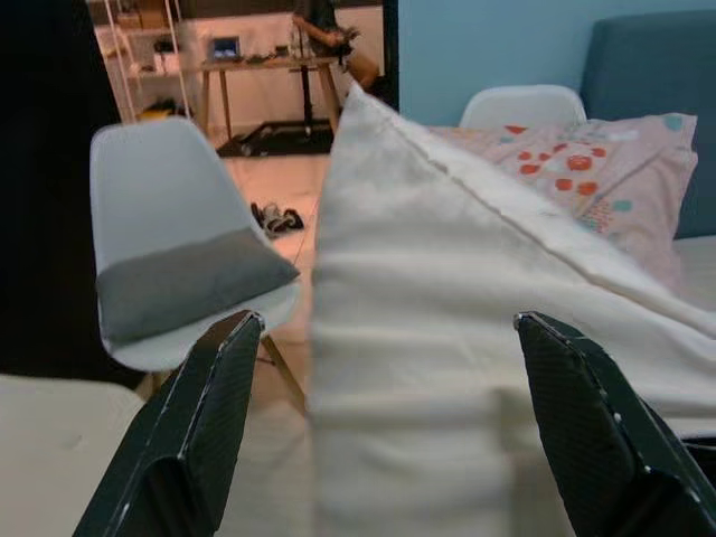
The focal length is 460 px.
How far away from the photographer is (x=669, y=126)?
2.968ft

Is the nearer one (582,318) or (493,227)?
(582,318)

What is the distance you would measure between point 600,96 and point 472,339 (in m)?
1.029

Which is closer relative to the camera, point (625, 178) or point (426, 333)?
point (426, 333)

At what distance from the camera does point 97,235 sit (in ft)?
3.448

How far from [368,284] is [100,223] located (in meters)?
1.064

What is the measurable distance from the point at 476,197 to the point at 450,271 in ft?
0.164

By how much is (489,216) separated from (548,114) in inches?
37.80

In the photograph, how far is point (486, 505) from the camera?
4.61 inches

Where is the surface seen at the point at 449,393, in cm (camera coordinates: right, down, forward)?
(2.5, 3.6, 13.2)

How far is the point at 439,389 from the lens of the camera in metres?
0.133

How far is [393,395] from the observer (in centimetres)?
13.7

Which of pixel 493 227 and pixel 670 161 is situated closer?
pixel 493 227

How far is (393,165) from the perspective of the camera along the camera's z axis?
0.227 metres

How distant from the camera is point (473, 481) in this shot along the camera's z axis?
0.120 metres

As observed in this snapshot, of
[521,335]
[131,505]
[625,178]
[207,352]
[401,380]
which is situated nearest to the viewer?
[131,505]

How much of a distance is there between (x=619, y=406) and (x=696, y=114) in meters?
1.165

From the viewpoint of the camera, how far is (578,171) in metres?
0.885

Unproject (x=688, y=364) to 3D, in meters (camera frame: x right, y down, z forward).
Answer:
(0.082, 0.025, 0.116)

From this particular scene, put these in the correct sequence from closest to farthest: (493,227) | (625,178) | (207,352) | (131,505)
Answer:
(131,505) < (207,352) < (493,227) < (625,178)

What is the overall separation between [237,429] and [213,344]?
0.71 inches

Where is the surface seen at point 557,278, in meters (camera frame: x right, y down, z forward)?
(0.060, 0.004, 0.141)

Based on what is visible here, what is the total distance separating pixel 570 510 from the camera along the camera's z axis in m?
0.086
